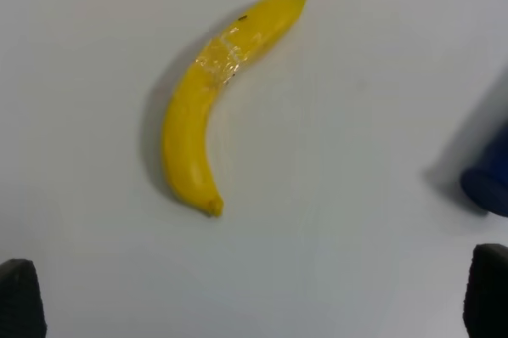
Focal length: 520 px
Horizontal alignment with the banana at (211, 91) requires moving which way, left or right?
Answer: left
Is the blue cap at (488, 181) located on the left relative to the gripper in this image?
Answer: no
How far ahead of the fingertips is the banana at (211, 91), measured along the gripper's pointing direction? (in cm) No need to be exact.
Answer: ~25 cm
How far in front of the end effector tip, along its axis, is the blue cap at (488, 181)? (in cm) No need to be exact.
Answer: ~22 cm
